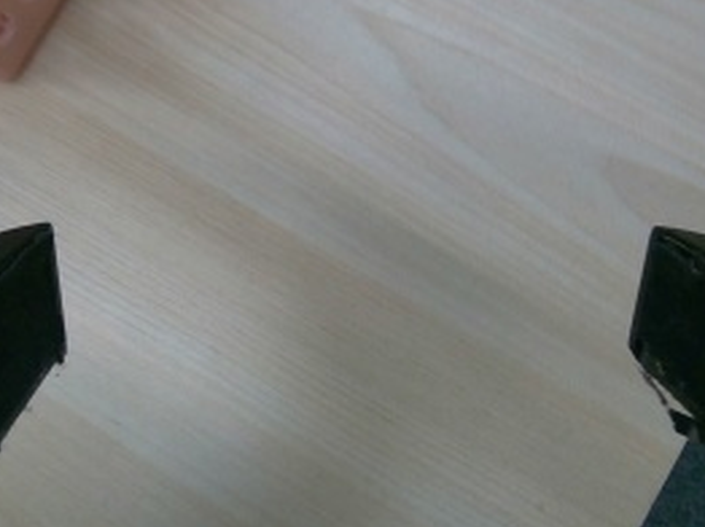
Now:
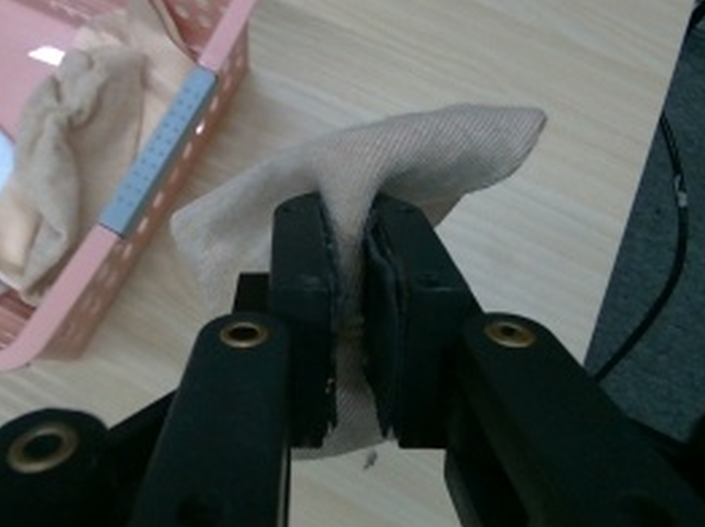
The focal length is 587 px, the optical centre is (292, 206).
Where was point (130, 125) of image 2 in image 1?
out of view
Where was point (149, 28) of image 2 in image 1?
out of view
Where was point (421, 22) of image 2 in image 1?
out of view
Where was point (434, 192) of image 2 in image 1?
out of view
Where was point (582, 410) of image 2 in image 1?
on the gripper
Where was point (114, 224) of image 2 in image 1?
out of view
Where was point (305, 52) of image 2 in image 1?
out of view
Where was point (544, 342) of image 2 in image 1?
on the gripper
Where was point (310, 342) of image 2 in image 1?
on the gripper
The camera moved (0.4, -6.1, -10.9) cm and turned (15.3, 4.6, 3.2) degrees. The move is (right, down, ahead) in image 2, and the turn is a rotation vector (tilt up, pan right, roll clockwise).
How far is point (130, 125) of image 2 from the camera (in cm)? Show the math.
Match in image 1: out of view, so can't triangulate
Estimated depth: about 31.7 cm
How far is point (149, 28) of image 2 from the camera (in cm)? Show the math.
Match in image 1: out of view, so can't triangulate
Estimated depth: about 32.4 cm
